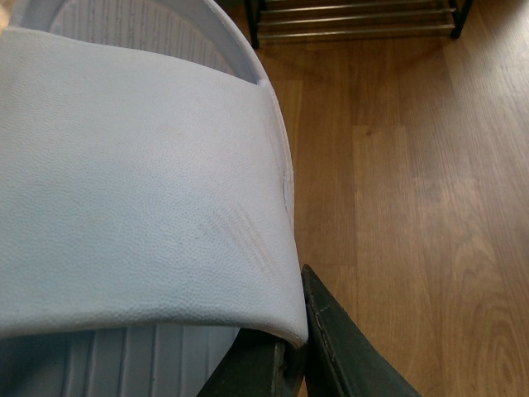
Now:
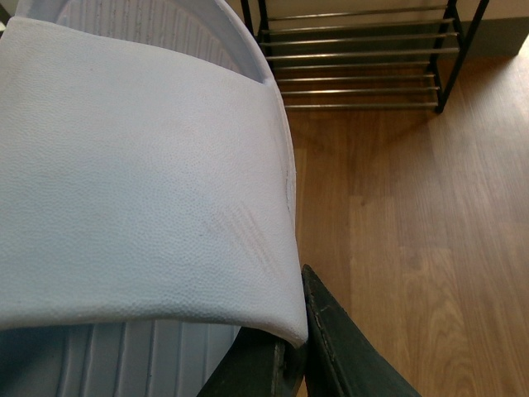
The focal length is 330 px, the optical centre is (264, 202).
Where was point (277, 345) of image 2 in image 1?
on the gripper
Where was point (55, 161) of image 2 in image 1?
moved
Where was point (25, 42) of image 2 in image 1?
moved
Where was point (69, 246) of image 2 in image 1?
moved
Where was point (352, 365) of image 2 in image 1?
on the gripper
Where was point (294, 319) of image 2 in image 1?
on the gripper
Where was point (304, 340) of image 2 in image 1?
on the gripper
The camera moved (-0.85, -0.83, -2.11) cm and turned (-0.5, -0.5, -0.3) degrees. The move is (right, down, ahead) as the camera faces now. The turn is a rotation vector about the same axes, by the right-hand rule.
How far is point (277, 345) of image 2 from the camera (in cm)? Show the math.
In image 1: it moves with the camera, so can't triangulate
Depth ≈ 6.3 cm
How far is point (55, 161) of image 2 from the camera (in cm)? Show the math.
In image 1: it moved, so can't triangulate
Depth ≈ 6.2 cm
